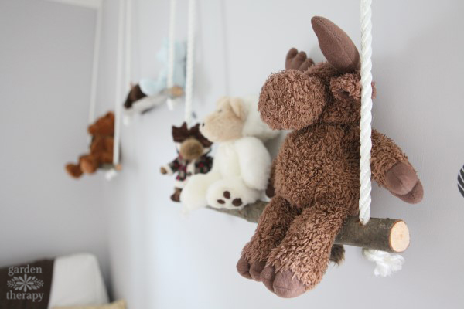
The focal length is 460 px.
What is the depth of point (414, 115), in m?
0.566
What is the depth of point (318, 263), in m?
0.513
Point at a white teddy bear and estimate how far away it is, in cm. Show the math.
Pixel: (232, 157)
Opposite edges: (217, 207), (251, 97)
Apparent span = √((251 - 217)² + (207 - 97)²) = 115 px
True span ≈ 19.0 cm
Distance from the camera = focal length × true span / apparent span = 460 × 19.0 / 115 = 76.0 cm
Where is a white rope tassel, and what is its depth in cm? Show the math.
Pixel: (383, 261)
Opposite edges: (363, 253), (400, 268)
Apparent span = √((400 - 363)² + (268 - 253)²) = 40 px
True span ≈ 5.0 cm
Distance from the camera = focal length × true span / apparent span = 460 × 5.0 / 40 = 57.5 cm
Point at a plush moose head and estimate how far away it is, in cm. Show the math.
Pixel: (315, 83)
Opposite edges: (271, 127), (353, 45)
Apparent span = √((353 - 271)² + (127 - 45)²) = 116 px
True span ≈ 13.7 cm
Distance from the camera = focal length × true span / apparent span = 460 × 13.7 / 116 = 54.3 cm
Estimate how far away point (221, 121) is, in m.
0.759
